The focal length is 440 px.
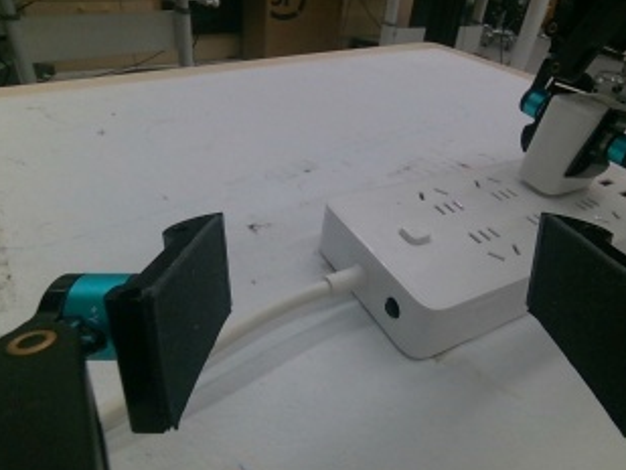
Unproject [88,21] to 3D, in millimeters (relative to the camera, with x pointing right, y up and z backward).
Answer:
(-786, 751, -1588)

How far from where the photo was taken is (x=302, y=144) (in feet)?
1.099

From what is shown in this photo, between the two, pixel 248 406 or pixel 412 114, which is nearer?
pixel 248 406

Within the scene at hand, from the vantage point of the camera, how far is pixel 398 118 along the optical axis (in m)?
0.398

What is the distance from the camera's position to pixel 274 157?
1.031ft

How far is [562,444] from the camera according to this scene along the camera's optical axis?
0.154m

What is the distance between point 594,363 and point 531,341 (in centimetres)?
12.6

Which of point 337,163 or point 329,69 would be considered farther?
point 329,69

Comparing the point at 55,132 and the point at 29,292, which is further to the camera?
the point at 55,132

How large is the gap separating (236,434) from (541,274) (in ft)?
0.362

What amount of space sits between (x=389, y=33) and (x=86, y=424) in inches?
93.96

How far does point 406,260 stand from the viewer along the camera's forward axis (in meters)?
0.185

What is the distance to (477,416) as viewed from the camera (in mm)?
161

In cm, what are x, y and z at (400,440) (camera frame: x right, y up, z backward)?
(3.1, -7.2, -15.2)

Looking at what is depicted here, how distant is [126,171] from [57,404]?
0.252 metres

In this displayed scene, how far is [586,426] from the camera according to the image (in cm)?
16.1

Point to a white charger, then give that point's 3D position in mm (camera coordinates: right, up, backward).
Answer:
(558, 146), at (133, 48, -230)

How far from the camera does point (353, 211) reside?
0.211m

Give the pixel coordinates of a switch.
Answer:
(416, 236)
